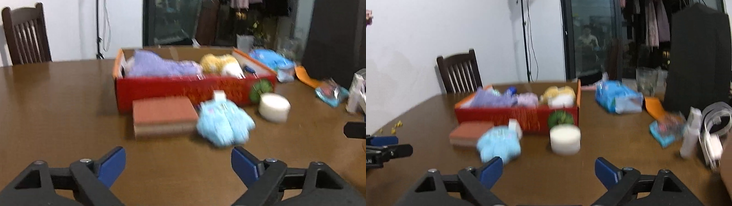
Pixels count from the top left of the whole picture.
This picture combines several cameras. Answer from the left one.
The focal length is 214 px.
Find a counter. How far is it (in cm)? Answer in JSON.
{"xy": [37, 107], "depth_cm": 37.6}
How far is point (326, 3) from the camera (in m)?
0.537
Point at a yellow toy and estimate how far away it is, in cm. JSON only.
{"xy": [218, 64], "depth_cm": 53.4}
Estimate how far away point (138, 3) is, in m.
1.752
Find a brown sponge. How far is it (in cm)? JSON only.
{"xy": [163, 115], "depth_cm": 32.2}
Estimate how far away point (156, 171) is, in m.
0.256
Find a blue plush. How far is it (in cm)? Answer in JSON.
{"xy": [223, 123], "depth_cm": 31.1}
